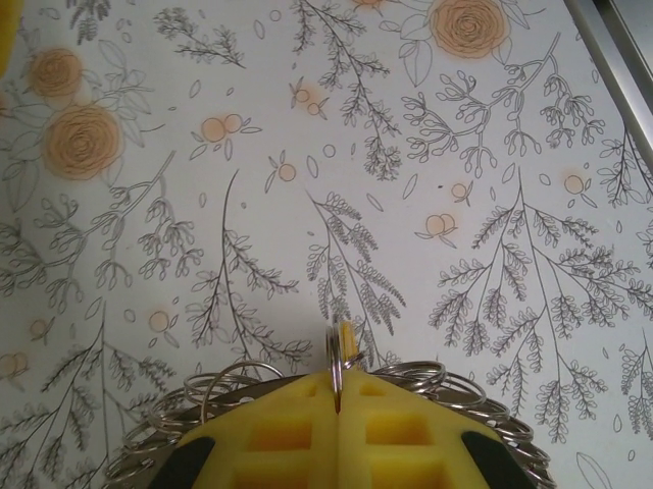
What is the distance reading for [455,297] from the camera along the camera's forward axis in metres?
0.178

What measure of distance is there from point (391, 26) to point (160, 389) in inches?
8.13

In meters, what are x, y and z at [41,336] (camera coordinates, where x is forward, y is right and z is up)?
(0.177, -0.130, -0.041)

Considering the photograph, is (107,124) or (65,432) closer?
(65,432)

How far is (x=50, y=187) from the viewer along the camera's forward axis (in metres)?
0.189

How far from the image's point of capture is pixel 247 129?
0.193m

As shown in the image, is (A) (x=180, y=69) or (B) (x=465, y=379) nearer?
(B) (x=465, y=379)

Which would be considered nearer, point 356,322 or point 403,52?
point 356,322

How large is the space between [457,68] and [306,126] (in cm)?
8.1

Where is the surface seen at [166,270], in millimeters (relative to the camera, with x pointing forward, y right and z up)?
(182, -75, -12)

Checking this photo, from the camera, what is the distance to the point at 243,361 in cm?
17.4

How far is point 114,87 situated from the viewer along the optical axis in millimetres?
198

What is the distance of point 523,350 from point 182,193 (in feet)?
0.563

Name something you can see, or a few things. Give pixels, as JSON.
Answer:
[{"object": "keyring", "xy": [434, 382]}]

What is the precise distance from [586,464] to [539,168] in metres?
0.131

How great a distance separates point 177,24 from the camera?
0.668ft

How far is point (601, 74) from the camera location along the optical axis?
0.197 m

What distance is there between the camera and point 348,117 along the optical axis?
19.4 cm
